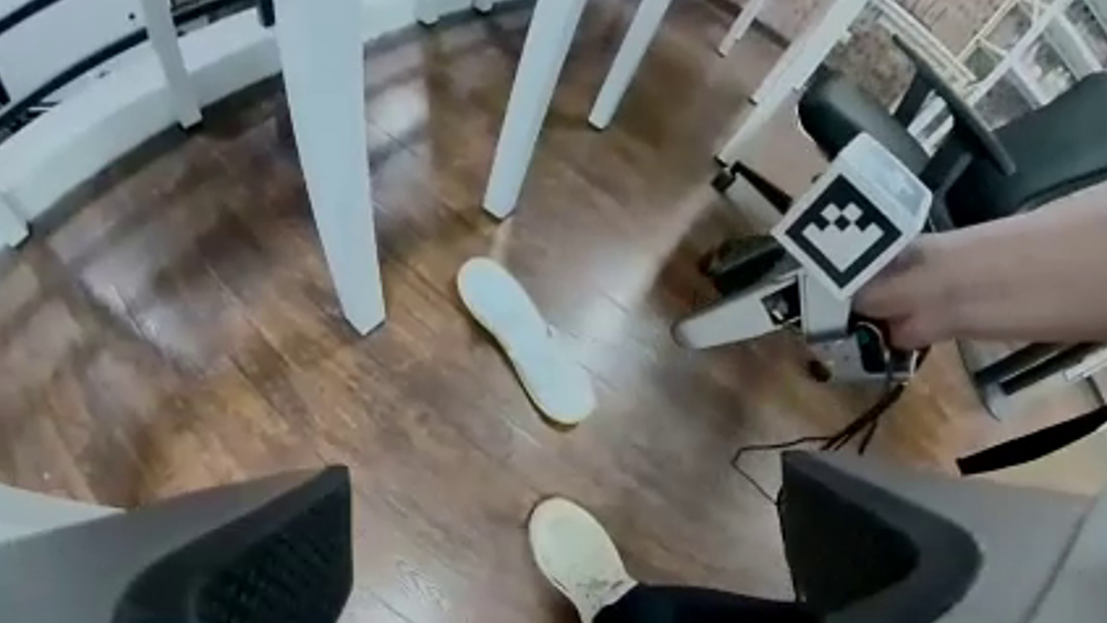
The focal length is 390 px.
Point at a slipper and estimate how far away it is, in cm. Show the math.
Pixel: (524, 341)
Edges: (470, 260), (585, 420)
Apparent size = √((585 − 470)² + (420 − 260)²) = 197 px
Real size ≈ 37.9 cm
Distance = focal length × real size ÷ apparent size = 390 × 37.9 ÷ 197 = 75.0 cm
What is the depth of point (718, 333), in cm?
29.6
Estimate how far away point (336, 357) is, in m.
0.632
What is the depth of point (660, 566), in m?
0.599
